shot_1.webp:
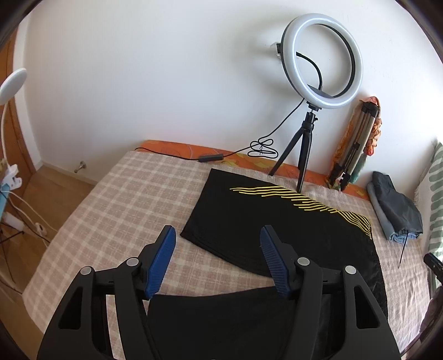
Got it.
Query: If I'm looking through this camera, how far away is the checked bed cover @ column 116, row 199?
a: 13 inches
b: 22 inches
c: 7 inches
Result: a
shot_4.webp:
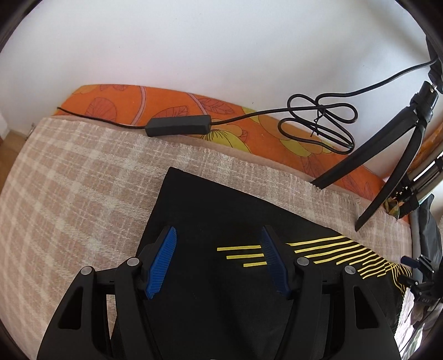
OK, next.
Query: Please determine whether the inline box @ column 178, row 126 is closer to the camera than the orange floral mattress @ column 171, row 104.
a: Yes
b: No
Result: a
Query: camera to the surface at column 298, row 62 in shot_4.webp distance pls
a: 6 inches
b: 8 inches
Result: a
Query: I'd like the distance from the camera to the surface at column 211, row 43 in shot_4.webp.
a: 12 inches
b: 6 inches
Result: b
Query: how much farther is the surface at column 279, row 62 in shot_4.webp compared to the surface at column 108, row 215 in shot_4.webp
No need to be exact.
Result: 1 inch.
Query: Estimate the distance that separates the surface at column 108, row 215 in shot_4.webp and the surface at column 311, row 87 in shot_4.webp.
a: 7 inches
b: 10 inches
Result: b
